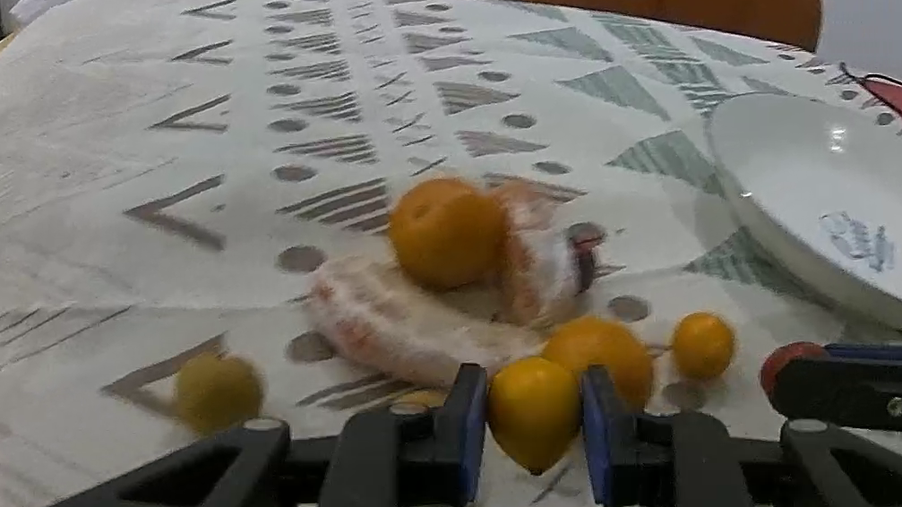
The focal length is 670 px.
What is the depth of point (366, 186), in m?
0.278
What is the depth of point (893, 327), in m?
0.271
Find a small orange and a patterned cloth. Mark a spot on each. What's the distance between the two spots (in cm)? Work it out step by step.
Small orange: at (447, 228), depth ≈ 23.2 cm
Patterned cloth: at (133, 196), depth ≈ 24.1 cm
Gap across the image ≈ 13.7 cm
Depth gap = 24.1 - 23.2 = 0.9 cm
Total distance = sqrt(gap across the image^2 + depth gap^2) = sqrt(13.7^2 + 0.9^2) = 13.7 cm
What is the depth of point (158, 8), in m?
0.411
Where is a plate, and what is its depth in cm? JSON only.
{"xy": [865, 217], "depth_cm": 36.5}
